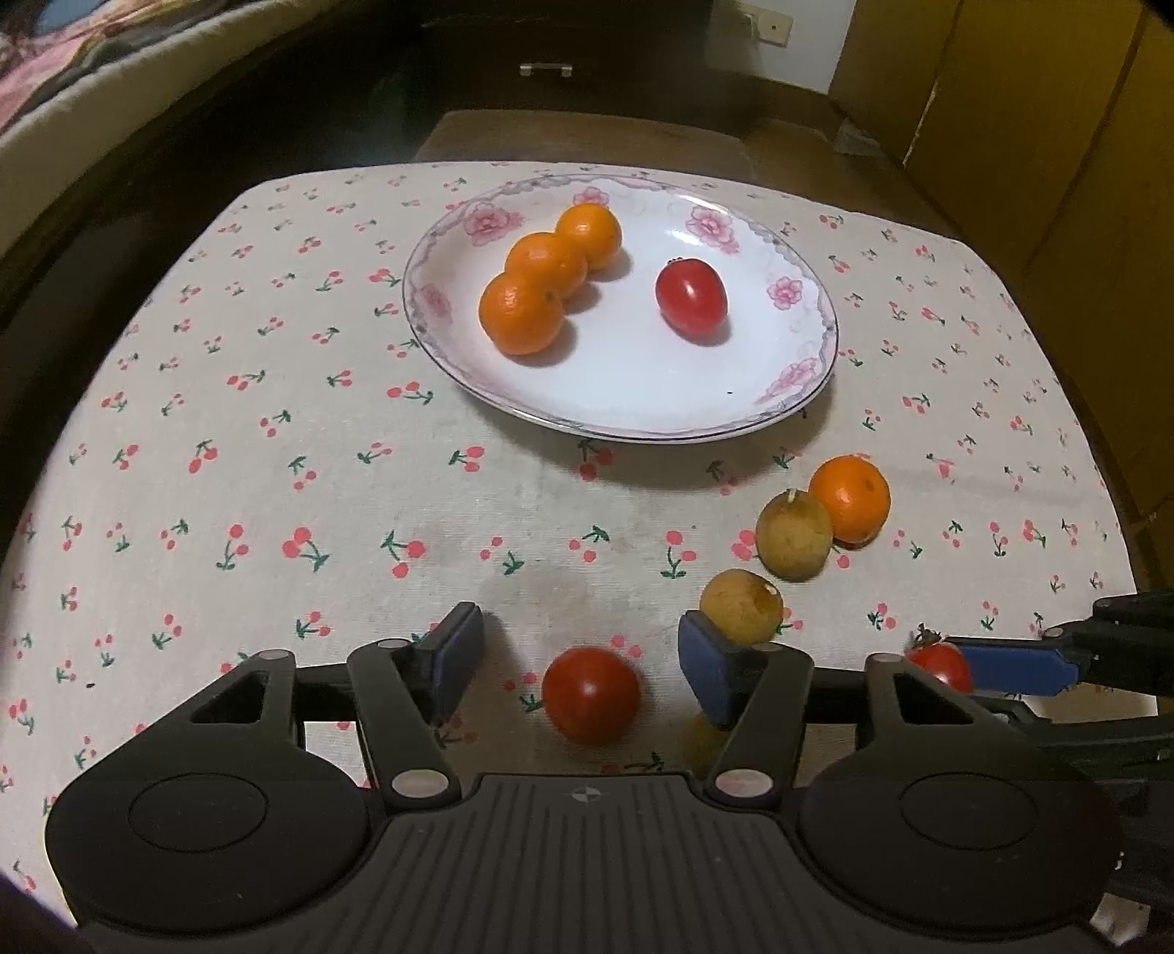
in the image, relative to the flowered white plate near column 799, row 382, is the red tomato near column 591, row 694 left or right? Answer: left
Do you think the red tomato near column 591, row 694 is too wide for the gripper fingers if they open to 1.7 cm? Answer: Yes
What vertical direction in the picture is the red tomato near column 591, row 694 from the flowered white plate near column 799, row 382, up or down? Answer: down
